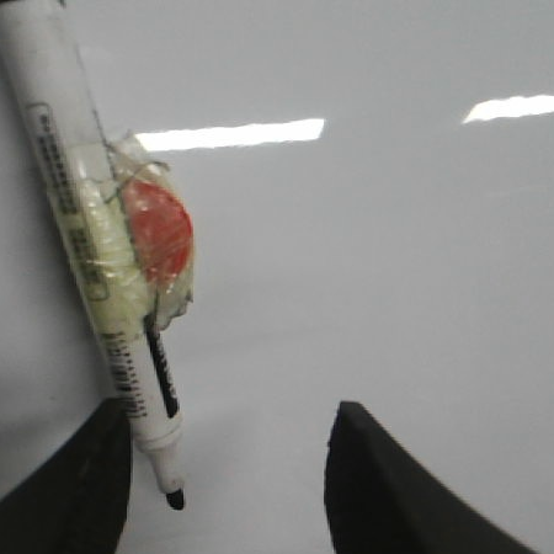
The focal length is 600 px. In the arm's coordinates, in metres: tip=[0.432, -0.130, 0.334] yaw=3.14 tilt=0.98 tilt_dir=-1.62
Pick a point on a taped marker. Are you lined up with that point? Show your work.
Taped marker: at (105, 264)
Going straight down, the gripper lands at: (198, 552)
Error right in the picture ≈ -0.030 m
Error up in the picture ≈ 0.040 m
Picture right, in the arm's axes = (cos(yaw), sin(yaw)) = (cos(3.14), sin(3.14)) = (-1.000, 0.002)
Picture up, in the arm's axes = (-sin(yaw), cos(yaw)) = (-0.002, -1.000)
Move = error right * picture right + error up * picture up = -0.030 * (-1.000, 0.002) + 0.040 * (-0.002, -1.000) = (0.030, -0.040) m
New position = tip + move = (0.432, -0.130) + (0.030, -0.040) = (0.462, -0.170) m
Length of the move = sqrt(0.030^2 + (-0.040)^2) = 0.050 m
Lined up (within 0.02 m)? 0.050 >= 0.02, so no
